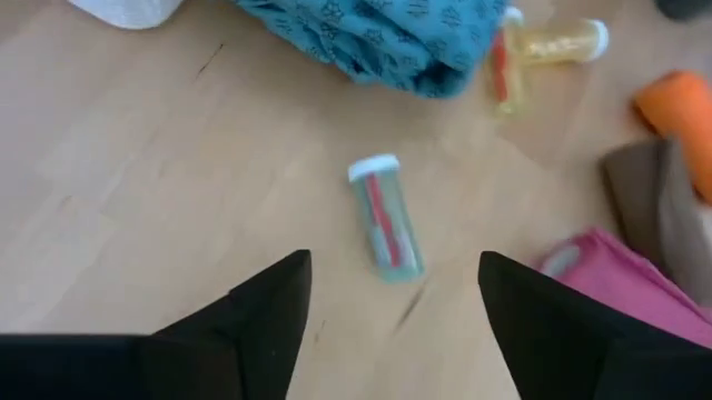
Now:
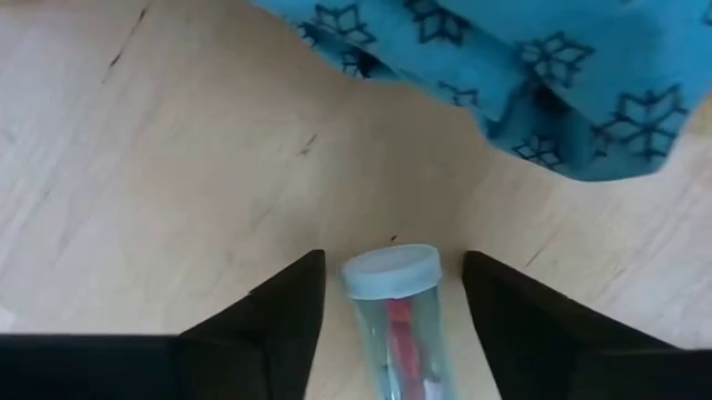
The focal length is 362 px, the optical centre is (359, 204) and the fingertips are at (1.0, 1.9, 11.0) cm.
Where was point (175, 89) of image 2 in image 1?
[237, 88]
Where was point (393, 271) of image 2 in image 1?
[373, 159]
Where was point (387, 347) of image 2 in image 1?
[372, 212]
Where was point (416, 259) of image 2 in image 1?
[383, 155]
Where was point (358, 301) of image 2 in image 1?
[354, 184]
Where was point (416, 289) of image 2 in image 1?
[385, 168]
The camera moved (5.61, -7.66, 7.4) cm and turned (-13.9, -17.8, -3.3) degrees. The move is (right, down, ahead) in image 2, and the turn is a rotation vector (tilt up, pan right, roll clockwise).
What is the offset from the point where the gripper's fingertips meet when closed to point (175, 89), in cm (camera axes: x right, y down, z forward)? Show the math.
In image 1: (237, 88)
Lens distortion: small
With the camera's turn undone = (237, 88) rotated by (13.9, 17.8, 3.3) degrees = (357, -14)
Shift in x = 357 - 175 = 182 px
Pixels from centre = 357 - 359 = -2 px
Depth = (focal length * move right - pixels from centre * move ahead) / shift = (362 * 5.61 - (-2) * 7.4) / 182 = (2030.82 - (-14.8)) / 182 = 2045.62 / 182 = 11.2 cm
Right of the camera = (x - centre x) * depth / focal length = (175 - 359) * 11.2 / 362 = -5.7 cm
Down from the camera = (y - centre y) * depth / focal length = (89 - 204) * 11.2 / 362 = -3.6 cm
Offset = (right, down, depth) - fingertips = (-5.7, -3.6, 11.2) - (1.0, 1.9, 11.0) = (-6.7, -5.5, 0.2) cm
Between the fingers? no
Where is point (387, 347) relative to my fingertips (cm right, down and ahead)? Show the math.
In image 1: (372, 212)
Lens distortion: small
With the camera's turn undone = (372, 212) rotated by (13.9, 17.8, 3.3) degrees = (494, 124)
Shift in y = 124 - 347 = -223 px
Pixels from centre = 124 - 204 = -80 px
Depth = (focal length * move down - pixels from centre * move ahead) / shift = (362 * (-7.66) - (-80) * 7.4) / (-223) = (-2772.92 - (-592)) / (-223) = -2180.92 / (-223) = 9.8 cm
Right of the camera = (x - centre x) * depth / focal length = (387 - 359) * 9.8 / 362 = 0.8 cm
Down from the camera = (y - centre y) * depth / focal length = (347 - 204) * 9.8 / 362 = 3.9 cm
Offset = (right, down, depth) - fingertips = (0.8, 3.9, 9.8) - (1.0, 1.9, 11.0) = (-0.2, 2.0, -1.2) cm
Between the fingers? maybe
